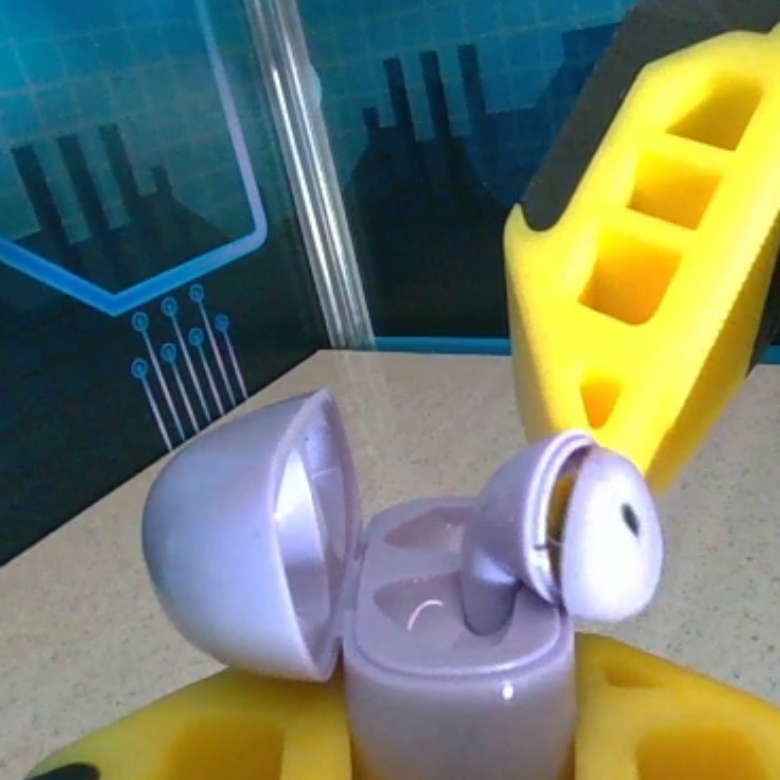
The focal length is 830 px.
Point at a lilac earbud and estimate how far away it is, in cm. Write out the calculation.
Location: (562, 526)
Endpoints: (551, 438), (566, 611)
Apparent size = sqrt((566 - 551)^2 + (611 - 438)^2) = 174 px
True size: about 1.4 cm
Depth = focal length * true size / apparent size = 830 * 1.4 / 174 = 6.7 cm
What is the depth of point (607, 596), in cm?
7.1
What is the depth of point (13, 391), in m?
0.653
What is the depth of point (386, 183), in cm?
89.9
